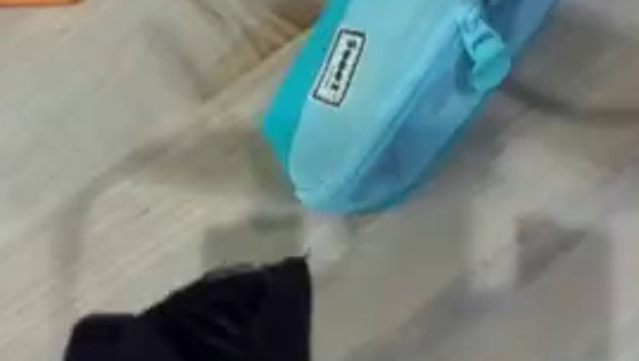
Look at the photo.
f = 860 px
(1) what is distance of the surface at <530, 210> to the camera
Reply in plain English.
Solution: Close to 16.2 inches.
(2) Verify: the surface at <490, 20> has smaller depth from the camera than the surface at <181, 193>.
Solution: Yes
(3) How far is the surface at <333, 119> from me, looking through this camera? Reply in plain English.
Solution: Close to 13.7 inches.
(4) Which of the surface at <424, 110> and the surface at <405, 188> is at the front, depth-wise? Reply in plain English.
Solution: The surface at <424, 110> is closest.
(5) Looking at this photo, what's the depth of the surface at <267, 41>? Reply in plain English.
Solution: Close to 16.1 inches.
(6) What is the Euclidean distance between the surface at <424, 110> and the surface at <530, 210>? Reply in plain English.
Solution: I get 4.3 inches.
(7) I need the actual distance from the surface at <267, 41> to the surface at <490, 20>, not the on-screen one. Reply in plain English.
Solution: Around 4.9 inches, point to point.
